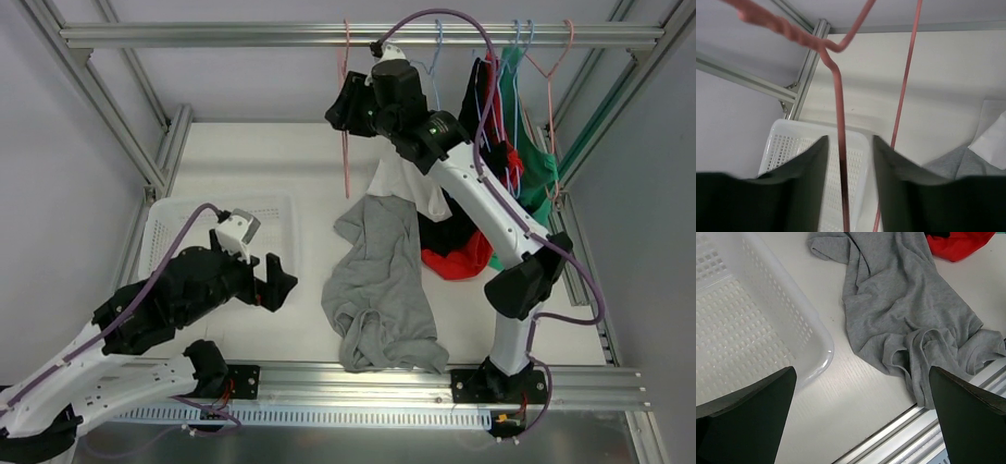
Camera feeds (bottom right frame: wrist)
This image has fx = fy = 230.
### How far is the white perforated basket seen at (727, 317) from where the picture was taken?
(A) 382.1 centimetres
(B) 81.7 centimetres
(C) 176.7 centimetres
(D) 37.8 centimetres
D

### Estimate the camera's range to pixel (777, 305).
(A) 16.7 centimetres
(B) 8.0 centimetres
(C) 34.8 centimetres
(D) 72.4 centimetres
C

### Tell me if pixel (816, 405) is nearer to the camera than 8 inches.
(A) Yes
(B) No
B

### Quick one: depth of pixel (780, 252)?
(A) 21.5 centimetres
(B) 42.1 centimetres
B

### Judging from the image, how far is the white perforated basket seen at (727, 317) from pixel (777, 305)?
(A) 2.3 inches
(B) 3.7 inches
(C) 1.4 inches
B

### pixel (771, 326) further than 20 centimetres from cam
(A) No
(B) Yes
B

